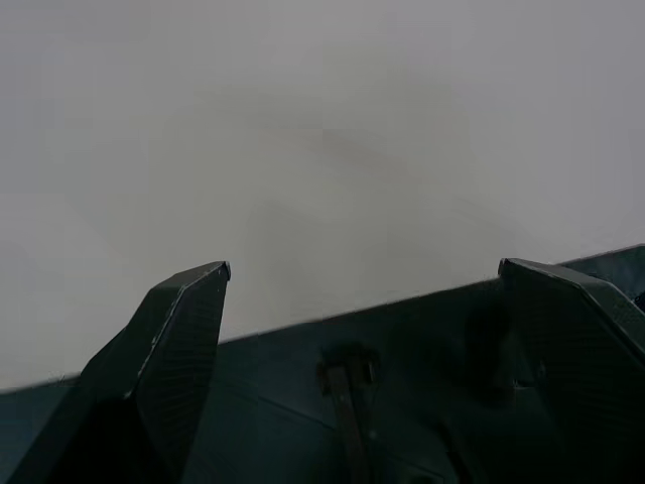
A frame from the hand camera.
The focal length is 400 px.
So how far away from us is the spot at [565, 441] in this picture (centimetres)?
6.9 centimetres.
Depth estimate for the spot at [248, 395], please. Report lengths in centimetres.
80.4 centimetres.
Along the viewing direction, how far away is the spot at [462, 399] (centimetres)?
78.3 centimetres.
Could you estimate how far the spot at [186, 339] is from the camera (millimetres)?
71 millimetres.
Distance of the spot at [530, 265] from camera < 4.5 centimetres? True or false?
False.
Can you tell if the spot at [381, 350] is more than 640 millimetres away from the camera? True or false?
True.
